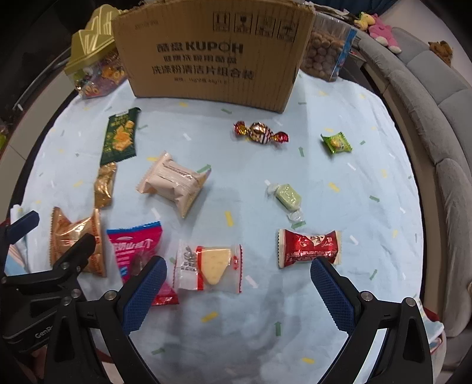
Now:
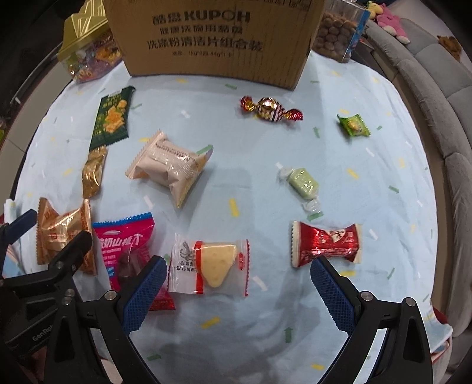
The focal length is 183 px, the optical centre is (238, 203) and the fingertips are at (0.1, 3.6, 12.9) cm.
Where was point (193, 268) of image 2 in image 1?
[194, 268]
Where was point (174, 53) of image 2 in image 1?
[176, 79]
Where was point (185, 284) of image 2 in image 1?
[188, 282]
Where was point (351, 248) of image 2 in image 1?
[330, 251]
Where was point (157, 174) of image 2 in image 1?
[164, 189]
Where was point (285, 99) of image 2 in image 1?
[274, 122]
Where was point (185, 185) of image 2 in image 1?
[188, 199]
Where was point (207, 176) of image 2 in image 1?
[206, 192]
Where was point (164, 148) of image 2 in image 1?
[170, 167]
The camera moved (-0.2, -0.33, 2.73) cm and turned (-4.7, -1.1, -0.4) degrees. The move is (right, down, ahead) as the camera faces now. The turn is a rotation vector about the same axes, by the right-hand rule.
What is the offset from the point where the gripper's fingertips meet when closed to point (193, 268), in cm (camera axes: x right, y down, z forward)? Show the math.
Same point in image 1: (194, 268)
Lens distortion: small
With the camera's turn undone = (194, 268) rotated by (4.7, 1.1, 0.4) degrees = (198, 251)
Parallax in y = 251 - 268 = -17 px
Pixels from centre = 251 - 203 = 48 px
Depth = (focal length * move down - pixels from centre * move ahead) / parallax = (183 * (-0.33) - 48 * 2.73) / (-17) = (-60.39 - 131.04) / (-17) = -191.43 / (-17) = 11.3 cm
Right of the camera ≈ -3.0 cm
Down from the camera ≈ 4.3 cm
From the fingertips = (right, down, depth) - fingertips = (-3.0, 4.3, 11.3) - (0.1, 3.6, 12.9) = (-3.1, 0.7, -1.6) cm
Between the fingers? maybe
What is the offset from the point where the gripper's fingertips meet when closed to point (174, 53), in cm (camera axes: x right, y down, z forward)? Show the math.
Same point in image 1: (176, 79)
Lens distortion: too large to triangulate
Estimated depth ≈ 14.7 cm
Right of the camera ≈ -7.4 cm
Down from the camera ≈ -17.3 cm
From the fingertips = (right, down, depth) - fingertips = (-7.4, -17.3, 14.7) - (0.1, 3.6, 12.9) = (-7.5, -20.9, 1.8) cm
Between the fingers? no
